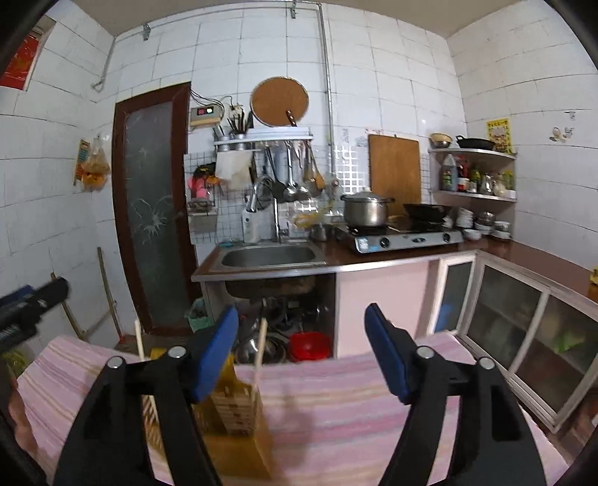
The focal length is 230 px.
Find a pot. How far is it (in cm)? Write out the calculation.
Position in the image: (366, 209)
Opposite edges: (344, 207), (388, 207)
Size in the image = 388 - 344 = 44 px
Real size ≈ 22.7 cm
Depth = focal length * real size / size in the image = 230 * 22.7 / 44 = 118.7 cm
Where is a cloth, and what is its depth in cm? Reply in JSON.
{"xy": [333, 415], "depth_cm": 27.3}
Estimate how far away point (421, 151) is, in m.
1.465
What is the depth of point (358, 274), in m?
0.999
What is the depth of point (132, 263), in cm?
138.3
